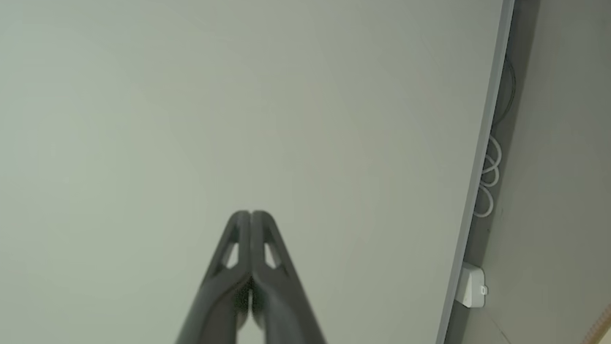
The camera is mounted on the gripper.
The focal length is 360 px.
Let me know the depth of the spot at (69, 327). 73.6 centimeters
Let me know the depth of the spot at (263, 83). 62.3 centimeters
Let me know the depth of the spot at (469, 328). 90.2 centimeters
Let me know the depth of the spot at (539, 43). 68.0 centimeters
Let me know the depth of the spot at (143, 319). 75.6 centimeters
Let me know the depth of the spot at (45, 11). 52.9 centimeters
